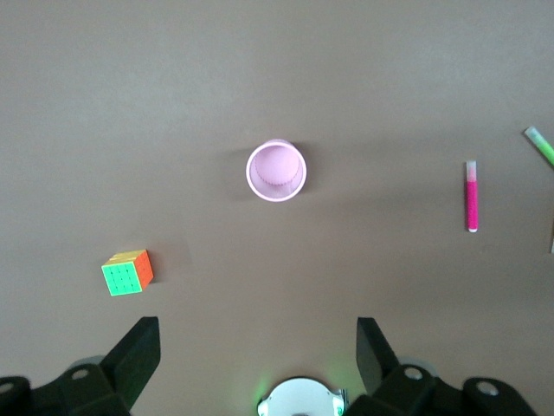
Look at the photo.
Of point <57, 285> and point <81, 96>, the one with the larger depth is point <57, 285>.
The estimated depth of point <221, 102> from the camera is 0.57 m.
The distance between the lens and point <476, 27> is 0.53 m.
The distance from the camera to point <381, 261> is 0.65 m.
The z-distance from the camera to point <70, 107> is 0.57 m.
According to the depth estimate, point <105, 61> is 0.55 m from the camera.
